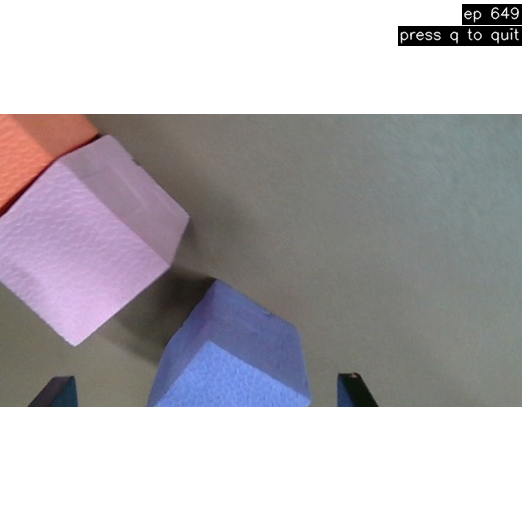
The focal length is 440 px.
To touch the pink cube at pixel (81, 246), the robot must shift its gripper 51 millimetres left, 48 millimetres up and 16 millimetres forward.
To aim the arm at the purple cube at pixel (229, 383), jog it 8 millimetres right and 18 millimetres down.
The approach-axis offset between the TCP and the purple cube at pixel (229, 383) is 32 millimetres.
